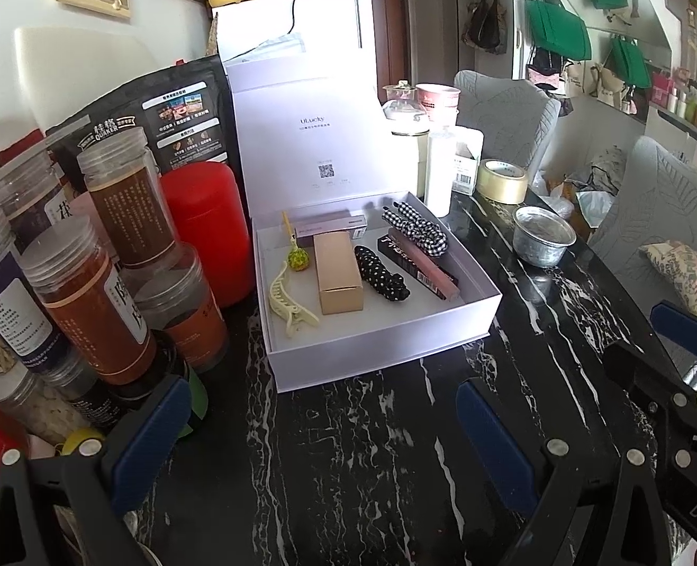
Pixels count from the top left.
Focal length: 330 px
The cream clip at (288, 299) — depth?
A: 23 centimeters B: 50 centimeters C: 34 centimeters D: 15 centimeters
C
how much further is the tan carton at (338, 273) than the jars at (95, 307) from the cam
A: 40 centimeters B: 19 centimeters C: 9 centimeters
B
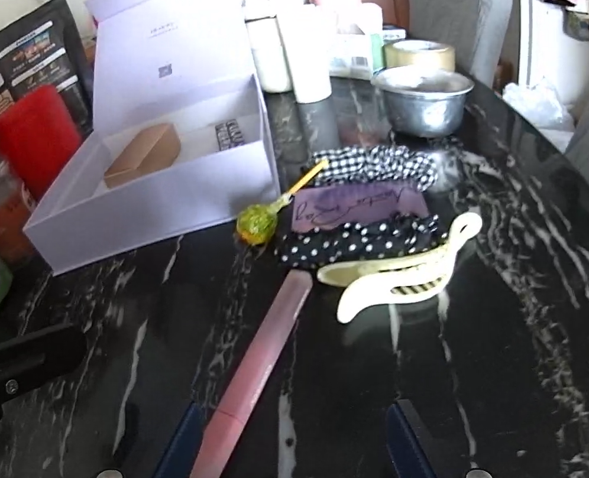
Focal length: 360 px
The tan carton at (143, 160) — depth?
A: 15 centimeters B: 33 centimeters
B
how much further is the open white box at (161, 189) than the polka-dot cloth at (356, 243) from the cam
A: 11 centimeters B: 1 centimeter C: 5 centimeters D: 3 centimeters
C
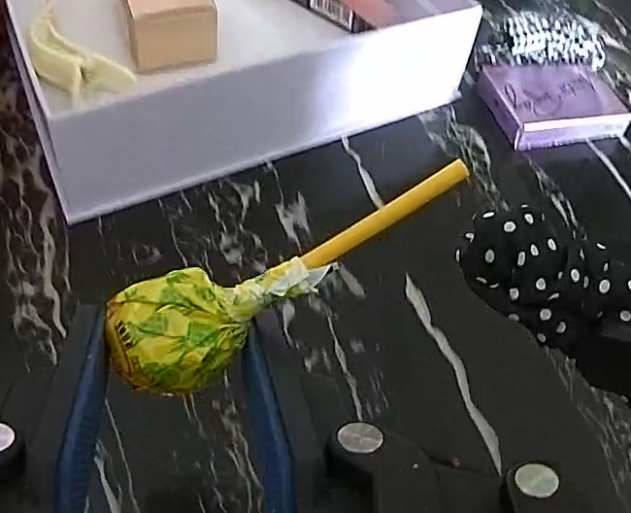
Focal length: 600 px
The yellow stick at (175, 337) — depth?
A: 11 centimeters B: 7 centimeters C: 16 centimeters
A
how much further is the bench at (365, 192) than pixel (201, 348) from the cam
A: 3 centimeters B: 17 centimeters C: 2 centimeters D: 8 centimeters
B
